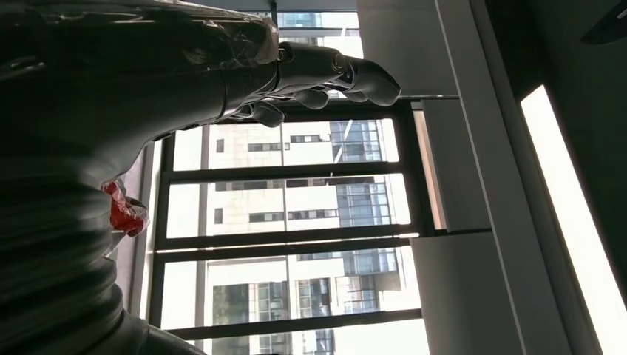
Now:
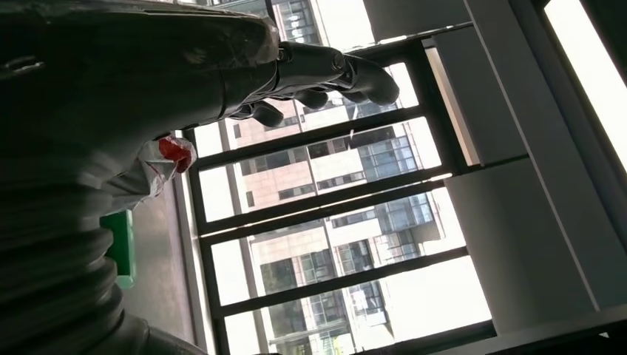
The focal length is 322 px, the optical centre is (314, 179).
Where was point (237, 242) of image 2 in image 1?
[194, 263]
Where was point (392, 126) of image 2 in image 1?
[371, 176]
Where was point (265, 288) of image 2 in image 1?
[214, 313]
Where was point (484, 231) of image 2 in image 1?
[441, 296]
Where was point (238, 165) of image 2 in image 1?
[213, 184]
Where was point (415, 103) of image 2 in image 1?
[396, 159]
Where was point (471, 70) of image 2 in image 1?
[452, 139]
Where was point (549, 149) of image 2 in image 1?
[511, 229]
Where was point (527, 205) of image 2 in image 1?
[484, 279]
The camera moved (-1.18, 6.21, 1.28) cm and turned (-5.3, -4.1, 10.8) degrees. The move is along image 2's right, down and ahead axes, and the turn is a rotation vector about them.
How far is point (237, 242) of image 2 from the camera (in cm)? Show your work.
Same point in image 1: (194, 263)
Lens distortion: small
Without the rotation = (194, 263) rotated by (5.3, 4.1, -10.8) degrees = (236, 248)
Disparity in y = 248 - 242 = 6 px, too small to triangulate
Depth ≈ 261.4 cm
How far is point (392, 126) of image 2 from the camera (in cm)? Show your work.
Same point in image 1: (371, 176)
Lens distortion: small
Without the rotation = (371, 176) rotated by (5.3, 4.1, -10.8) degrees = (391, 133)
Disparity in y = 133 - 126 = 7 px, too small to triangulate
Depth ≈ 265.9 cm
